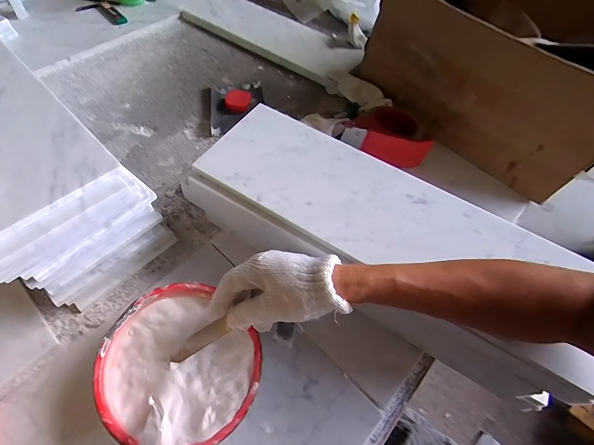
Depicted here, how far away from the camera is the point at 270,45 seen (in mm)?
790

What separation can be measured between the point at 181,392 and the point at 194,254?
19.1 centimetres

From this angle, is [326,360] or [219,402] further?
[326,360]

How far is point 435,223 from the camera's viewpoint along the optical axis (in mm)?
408

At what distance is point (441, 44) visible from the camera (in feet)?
1.847

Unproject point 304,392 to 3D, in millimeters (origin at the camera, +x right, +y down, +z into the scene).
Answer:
(7, 196, 386)

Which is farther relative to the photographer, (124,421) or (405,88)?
(405,88)

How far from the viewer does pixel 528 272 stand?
310 millimetres

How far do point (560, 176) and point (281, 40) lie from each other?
2.040 ft

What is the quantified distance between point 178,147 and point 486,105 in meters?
0.514

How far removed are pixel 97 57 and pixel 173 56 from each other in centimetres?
17.0

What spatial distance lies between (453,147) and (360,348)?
0.426 metres

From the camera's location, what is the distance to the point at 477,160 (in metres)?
0.631

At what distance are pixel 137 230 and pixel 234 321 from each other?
7.06 inches

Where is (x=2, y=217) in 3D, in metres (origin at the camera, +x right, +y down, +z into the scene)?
(-0.272, -0.005, 0.280)

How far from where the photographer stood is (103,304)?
0.410 metres

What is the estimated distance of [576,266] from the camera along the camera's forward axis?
405 millimetres

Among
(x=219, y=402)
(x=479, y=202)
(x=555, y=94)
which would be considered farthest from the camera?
(x=479, y=202)

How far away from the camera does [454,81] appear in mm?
580

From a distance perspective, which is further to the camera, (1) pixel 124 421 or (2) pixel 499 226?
(2) pixel 499 226

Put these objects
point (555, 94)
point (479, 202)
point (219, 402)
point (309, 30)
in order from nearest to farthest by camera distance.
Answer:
point (219, 402), point (555, 94), point (479, 202), point (309, 30)

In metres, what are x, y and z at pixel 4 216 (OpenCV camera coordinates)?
(-0.272, -0.006, 0.282)

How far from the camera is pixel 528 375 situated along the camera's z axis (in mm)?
346
